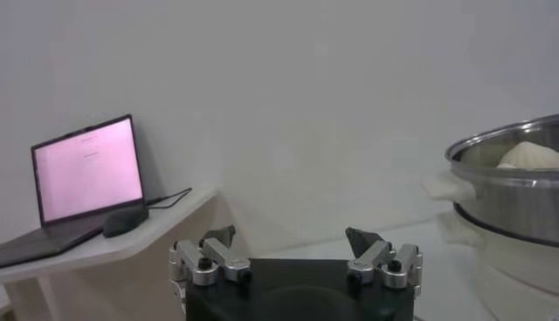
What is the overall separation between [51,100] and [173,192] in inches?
17.63

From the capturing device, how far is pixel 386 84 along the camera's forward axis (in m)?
0.65

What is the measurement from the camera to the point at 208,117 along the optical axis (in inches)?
29.23

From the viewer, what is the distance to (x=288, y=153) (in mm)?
719

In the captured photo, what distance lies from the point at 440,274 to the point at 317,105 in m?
0.43

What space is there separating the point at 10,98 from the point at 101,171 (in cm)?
38.6

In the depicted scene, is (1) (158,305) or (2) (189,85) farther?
(1) (158,305)

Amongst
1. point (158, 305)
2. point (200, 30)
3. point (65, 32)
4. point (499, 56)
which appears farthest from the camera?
point (158, 305)

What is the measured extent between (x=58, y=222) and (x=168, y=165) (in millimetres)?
348

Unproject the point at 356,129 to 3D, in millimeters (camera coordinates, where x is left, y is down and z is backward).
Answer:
(-179, -76, -678)

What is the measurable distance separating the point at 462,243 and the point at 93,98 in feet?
3.00

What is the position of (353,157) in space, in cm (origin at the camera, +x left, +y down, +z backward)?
(-17.4, -1.0, -69.1)

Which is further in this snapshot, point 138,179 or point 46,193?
point 46,193

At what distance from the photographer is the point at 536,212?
26.9cm

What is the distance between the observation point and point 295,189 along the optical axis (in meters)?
0.73

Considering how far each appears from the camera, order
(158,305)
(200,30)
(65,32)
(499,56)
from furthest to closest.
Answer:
(158,305)
(65,32)
(200,30)
(499,56)

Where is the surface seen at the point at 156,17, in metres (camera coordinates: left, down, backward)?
(0.315, -0.364, -0.722)

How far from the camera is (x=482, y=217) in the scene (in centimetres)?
32.6

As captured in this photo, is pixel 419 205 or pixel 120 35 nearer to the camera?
pixel 419 205

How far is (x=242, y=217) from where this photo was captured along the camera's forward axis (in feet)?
2.53

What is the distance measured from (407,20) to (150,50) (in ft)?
2.05

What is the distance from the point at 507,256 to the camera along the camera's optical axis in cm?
31.1

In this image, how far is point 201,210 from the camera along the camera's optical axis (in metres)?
0.79
